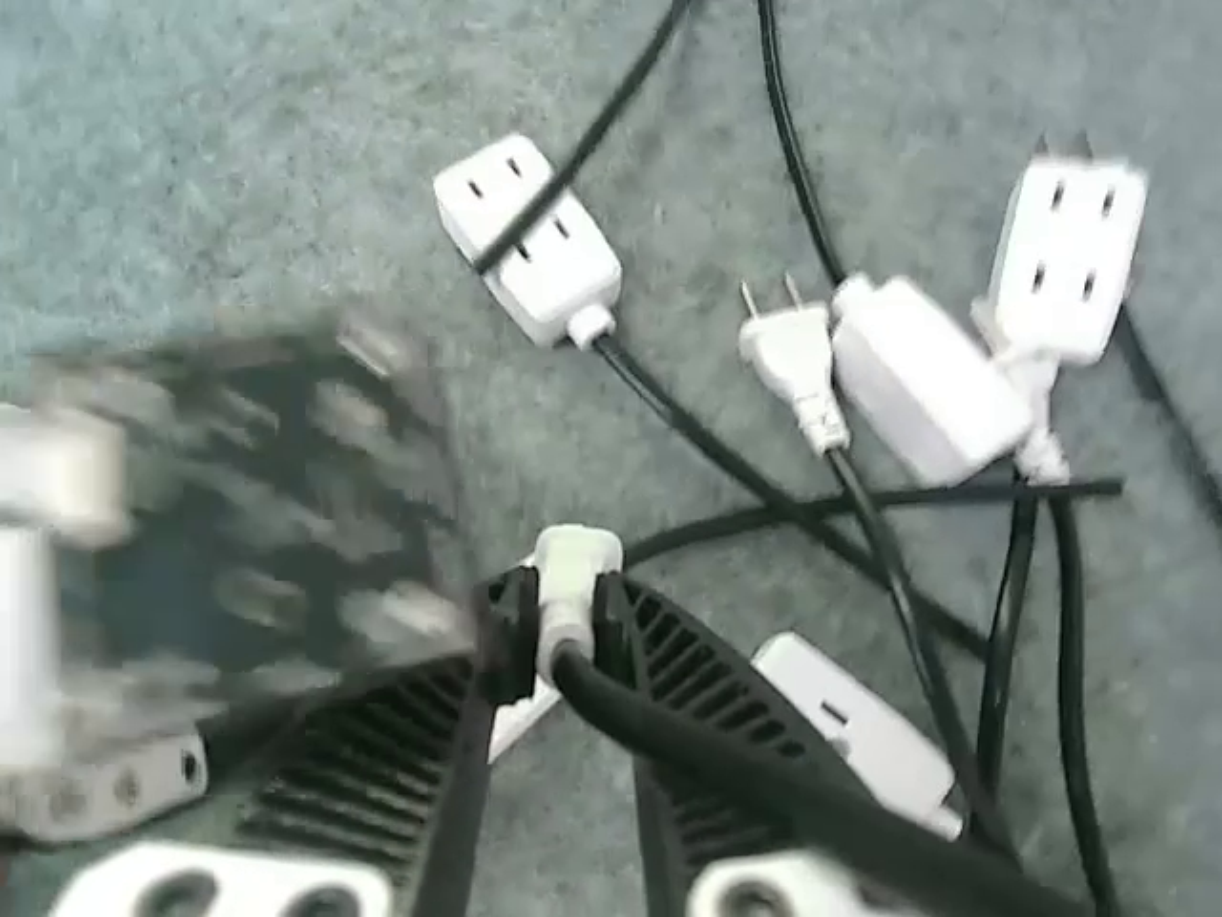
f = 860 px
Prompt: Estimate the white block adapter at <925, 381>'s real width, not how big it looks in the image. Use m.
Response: 0.032

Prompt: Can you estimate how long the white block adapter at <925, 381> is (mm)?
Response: 55

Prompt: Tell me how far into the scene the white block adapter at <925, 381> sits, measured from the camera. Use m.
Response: 0.207

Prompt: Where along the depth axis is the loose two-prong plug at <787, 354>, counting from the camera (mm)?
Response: 220

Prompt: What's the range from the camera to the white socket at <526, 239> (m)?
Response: 0.214

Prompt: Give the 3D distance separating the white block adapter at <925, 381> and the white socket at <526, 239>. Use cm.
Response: 10.3

